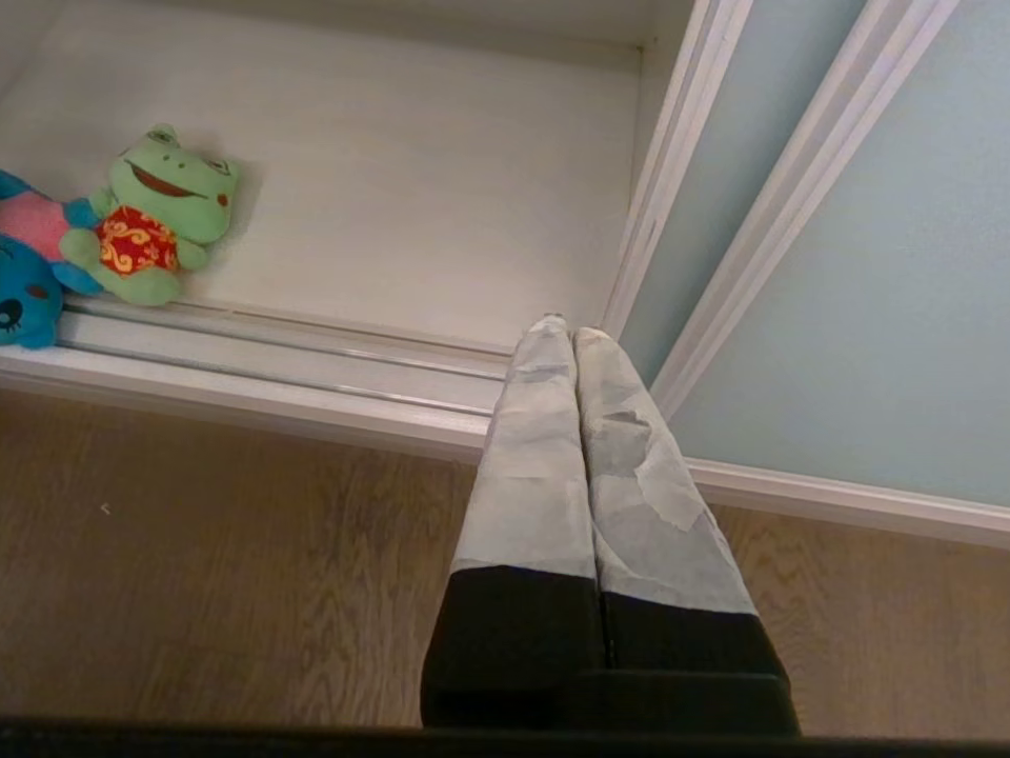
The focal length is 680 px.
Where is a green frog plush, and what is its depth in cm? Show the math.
Pixel: (148, 219)
Edges: (100, 284), (196, 154)
Apparent span = sqrt((196 - 100)^2 + (284 - 154)^2) = 162 px
Real span: about 17.1 cm
Distance from the camera = focal length * real span / apparent span = 680 * 17.1 / 162 = 71.8 cm
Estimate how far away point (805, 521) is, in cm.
78.9
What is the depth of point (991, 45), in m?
0.258
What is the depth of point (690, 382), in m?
0.533
